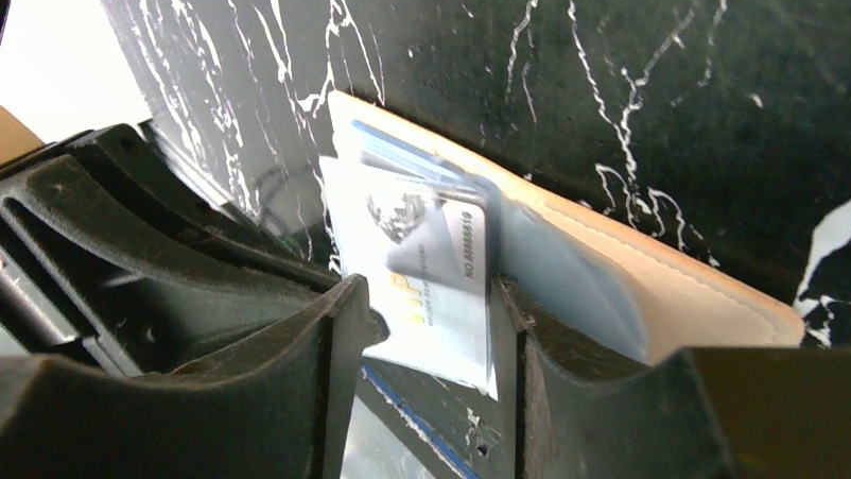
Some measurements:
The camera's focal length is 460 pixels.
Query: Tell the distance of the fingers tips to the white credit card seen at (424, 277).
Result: 0.6 centimetres
